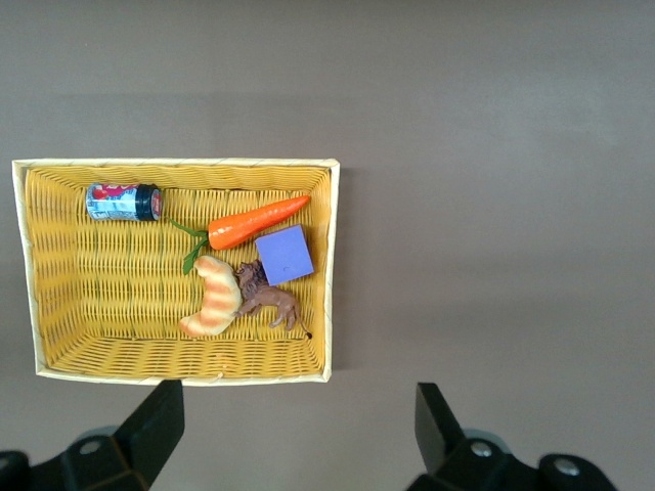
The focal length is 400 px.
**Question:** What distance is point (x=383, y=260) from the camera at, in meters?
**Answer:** 0.567 m.

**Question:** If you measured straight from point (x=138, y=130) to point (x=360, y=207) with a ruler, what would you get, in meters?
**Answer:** 0.318 m.

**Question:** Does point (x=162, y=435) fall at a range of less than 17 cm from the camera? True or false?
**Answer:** True.

